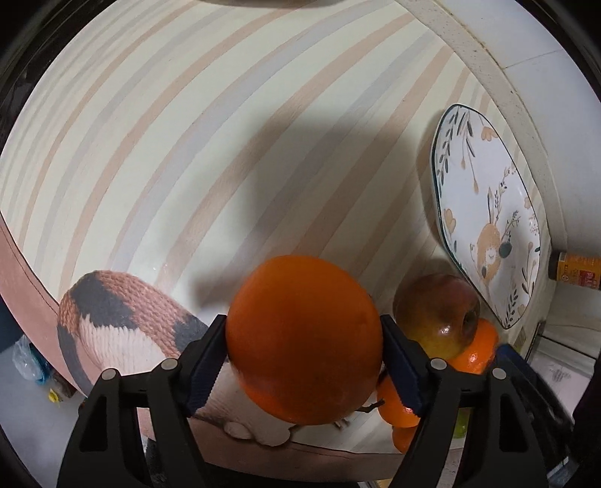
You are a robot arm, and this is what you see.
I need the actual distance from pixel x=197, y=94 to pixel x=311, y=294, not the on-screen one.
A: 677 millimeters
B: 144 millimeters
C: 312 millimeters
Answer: B
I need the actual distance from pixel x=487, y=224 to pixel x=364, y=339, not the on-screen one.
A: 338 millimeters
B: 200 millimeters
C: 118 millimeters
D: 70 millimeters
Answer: B
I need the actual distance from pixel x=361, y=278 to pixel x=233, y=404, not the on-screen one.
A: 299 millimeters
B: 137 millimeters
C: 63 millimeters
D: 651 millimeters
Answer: B
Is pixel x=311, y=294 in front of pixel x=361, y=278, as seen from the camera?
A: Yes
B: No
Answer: A
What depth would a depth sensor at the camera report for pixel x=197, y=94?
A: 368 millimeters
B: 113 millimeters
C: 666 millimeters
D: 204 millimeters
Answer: B
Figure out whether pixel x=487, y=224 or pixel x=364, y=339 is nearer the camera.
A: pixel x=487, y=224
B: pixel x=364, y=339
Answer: B
